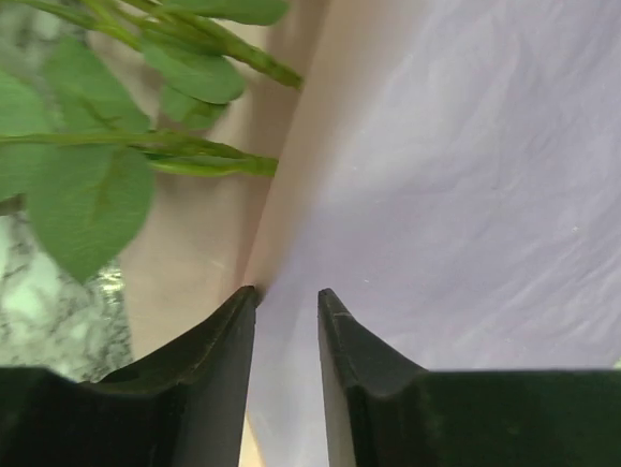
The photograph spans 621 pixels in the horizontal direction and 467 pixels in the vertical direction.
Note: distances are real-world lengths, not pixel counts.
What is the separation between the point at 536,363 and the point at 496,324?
0.192ft

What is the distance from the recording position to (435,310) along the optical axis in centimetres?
20.2

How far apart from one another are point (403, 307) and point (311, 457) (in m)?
0.098

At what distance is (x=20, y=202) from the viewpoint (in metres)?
0.106

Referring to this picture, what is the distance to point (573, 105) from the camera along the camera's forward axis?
182mm

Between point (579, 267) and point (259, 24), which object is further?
point (579, 267)

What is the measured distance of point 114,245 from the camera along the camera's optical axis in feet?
0.395

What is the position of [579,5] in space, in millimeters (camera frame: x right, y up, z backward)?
(106, 89, -168)

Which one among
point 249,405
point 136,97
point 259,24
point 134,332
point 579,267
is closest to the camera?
point 259,24

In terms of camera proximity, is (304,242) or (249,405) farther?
(249,405)

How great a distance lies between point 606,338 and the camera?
0.879ft

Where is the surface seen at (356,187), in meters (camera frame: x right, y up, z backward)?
(0.018, 0.018, -0.165)

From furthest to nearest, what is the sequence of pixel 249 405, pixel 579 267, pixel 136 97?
pixel 579 267 > pixel 249 405 > pixel 136 97

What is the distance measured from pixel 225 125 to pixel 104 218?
0.058 meters

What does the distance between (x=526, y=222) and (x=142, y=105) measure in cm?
17.3

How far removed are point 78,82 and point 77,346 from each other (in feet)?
0.332

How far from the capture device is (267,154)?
16.1 centimetres

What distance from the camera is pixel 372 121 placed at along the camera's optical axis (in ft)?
0.516

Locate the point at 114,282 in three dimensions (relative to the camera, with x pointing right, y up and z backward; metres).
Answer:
(-0.076, -0.019, -0.159)

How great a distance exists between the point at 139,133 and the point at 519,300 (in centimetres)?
19.6

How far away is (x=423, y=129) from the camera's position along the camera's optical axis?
0.165m

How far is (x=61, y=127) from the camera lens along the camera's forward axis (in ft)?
0.333

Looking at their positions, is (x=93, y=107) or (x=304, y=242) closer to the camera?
(x=93, y=107)
